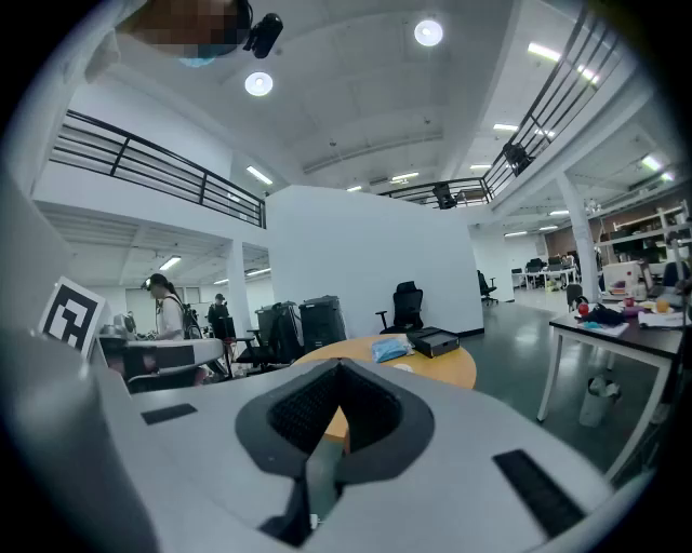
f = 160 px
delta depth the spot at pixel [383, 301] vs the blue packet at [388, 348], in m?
1.76
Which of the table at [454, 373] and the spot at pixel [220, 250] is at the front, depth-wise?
table at [454, 373]
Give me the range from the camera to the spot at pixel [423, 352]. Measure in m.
0.76
